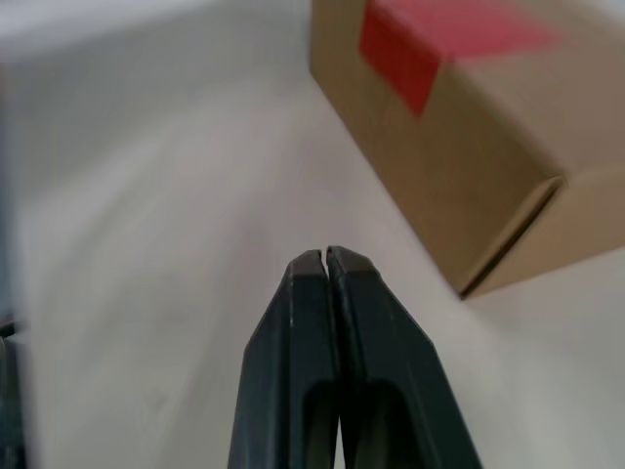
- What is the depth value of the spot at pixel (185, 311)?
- Approximately 12.5cm
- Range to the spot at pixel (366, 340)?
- Approximately 6.1cm
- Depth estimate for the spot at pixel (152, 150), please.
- Approximately 16.9cm
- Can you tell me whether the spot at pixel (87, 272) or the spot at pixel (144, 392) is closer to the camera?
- The spot at pixel (144, 392)
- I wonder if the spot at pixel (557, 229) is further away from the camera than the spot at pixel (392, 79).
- No
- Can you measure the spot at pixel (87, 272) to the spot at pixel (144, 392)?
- Approximately 4.9cm
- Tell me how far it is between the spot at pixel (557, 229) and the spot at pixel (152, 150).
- Approximately 15.5cm
